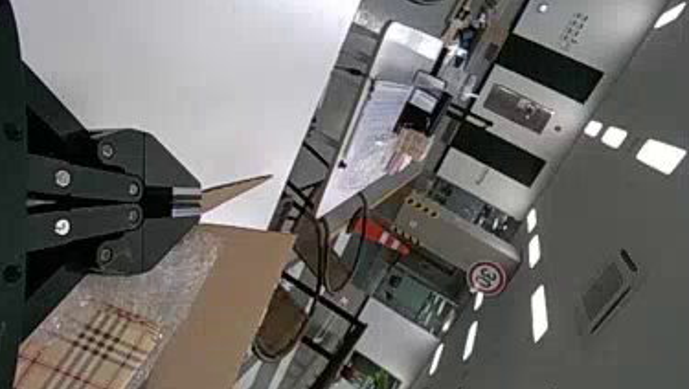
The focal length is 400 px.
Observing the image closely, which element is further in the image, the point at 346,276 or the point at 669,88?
the point at 669,88

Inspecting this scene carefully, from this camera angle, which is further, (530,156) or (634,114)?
(530,156)

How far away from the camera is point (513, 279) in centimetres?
749.6

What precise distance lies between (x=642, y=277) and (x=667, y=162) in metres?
1.516

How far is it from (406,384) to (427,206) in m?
4.413

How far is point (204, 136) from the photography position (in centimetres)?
41.5

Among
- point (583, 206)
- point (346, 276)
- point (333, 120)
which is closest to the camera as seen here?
point (346, 276)

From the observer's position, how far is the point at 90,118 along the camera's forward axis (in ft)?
0.990

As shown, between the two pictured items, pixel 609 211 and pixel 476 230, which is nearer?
pixel 609 211

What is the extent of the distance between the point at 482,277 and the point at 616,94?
5.868m

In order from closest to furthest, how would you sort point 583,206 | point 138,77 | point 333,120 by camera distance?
1. point 138,77
2. point 333,120
3. point 583,206

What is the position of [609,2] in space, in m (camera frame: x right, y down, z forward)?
(5.681, -4.128, 8.295)

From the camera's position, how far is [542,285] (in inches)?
223.54

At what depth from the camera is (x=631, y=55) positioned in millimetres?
8304

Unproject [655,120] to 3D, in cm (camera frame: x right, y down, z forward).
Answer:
(414.0, -99.4, 509.8)

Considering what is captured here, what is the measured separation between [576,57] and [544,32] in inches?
36.03

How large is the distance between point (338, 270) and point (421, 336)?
806.6 cm

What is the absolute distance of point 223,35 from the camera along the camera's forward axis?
36.7 centimetres

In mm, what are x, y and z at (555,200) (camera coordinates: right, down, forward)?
(4292, 131, 7859)

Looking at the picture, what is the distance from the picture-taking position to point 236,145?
1.542ft

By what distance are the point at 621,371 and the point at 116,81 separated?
3.699 m

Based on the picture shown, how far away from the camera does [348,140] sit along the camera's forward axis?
108.5 cm

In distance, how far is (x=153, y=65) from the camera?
32.1 cm
